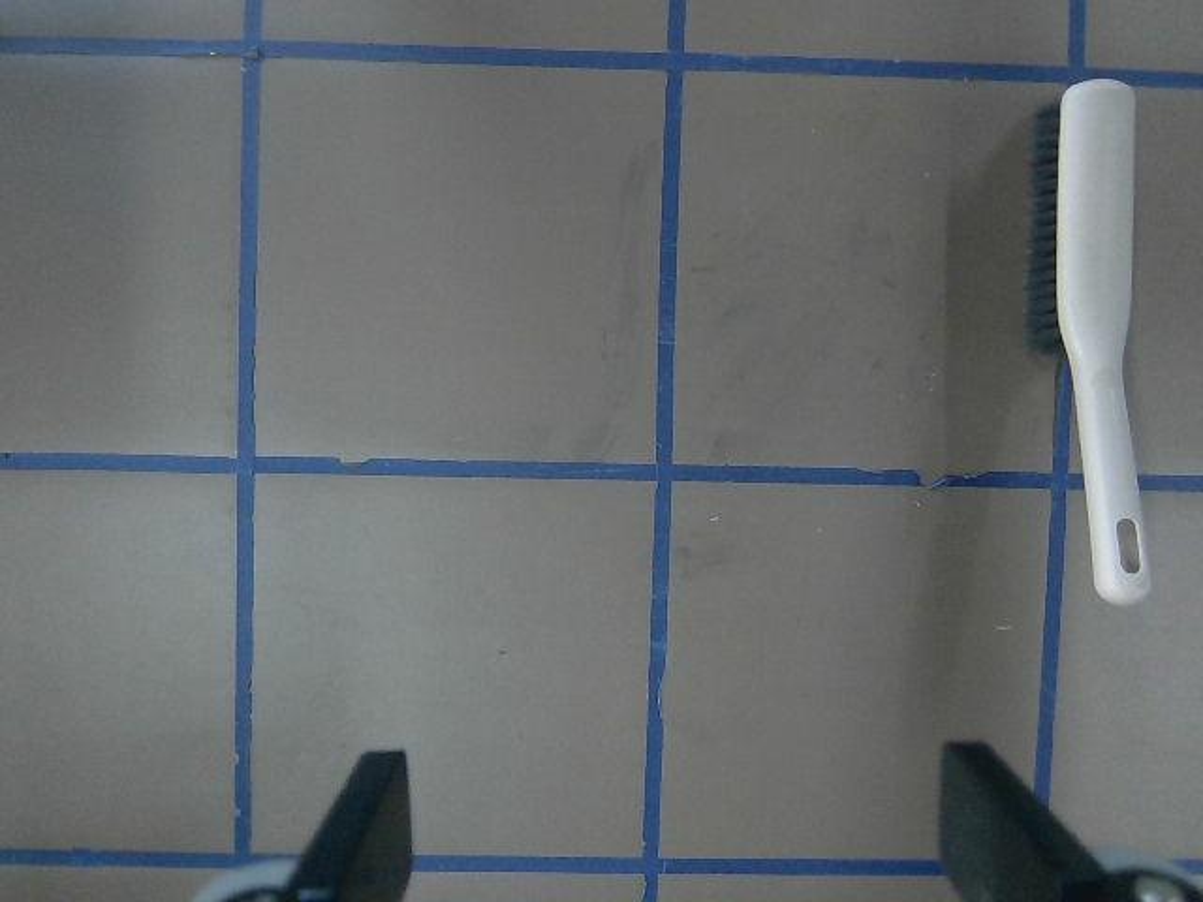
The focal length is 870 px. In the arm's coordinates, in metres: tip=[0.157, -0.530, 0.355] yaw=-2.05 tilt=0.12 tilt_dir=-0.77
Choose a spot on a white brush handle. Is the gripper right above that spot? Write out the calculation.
White brush handle: pixel (1096, 149)
Where the gripper would land: (611, 561)
Offset right in the image ~ 0.256 m
Offset up in the image ~ 0.216 m
Image right, in the arm's axes = (cos(yaw), sin(yaw)) = (cos(-2.05), sin(-2.05)) = (-0.461, -0.887)
Image up, in the arm's axes = (-sin(yaw), cos(yaw)) = (0.887, -0.461)
Move = offset right * image right + offset up * image up = 0.256 * (-0.461, -0.887) + 0.216 * (0.887, -0.461) = (0.074, -0.327) m
Target = tip + move = (0.157, -0.530) + (0.074, -0.327) = (0.231, -0.857) m
Distance to move = sqrt(0.074**2 + (-0.327)**2) = 0.335 m
Lined up (within 0.02 m)? 0.335 >= 0.02, so no
